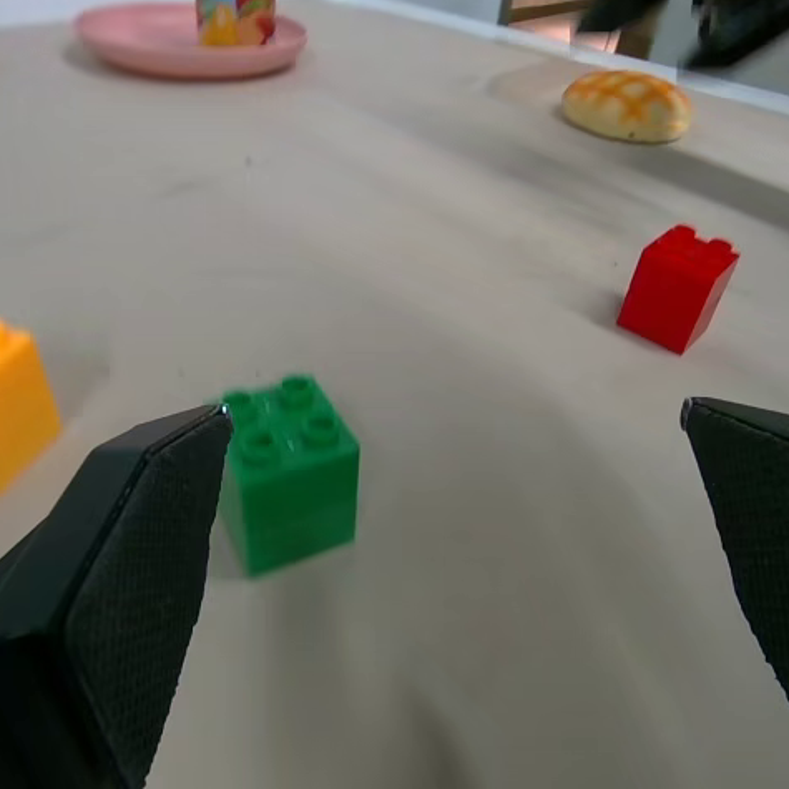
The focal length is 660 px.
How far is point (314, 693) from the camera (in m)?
0.150
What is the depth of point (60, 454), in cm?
19.9
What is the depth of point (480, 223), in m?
0.356
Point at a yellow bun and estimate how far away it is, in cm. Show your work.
Location: (628, 105)
Endpoints: (562, 99), (689, 113)
Span in pixels = √((689 − 562)² + (113 − 99)²) = 128 px
Real span ≈ 9.3 cm
Distance = focal length × real span / span in pixels = 660 × 9.3 / 128 = 48.0 cm
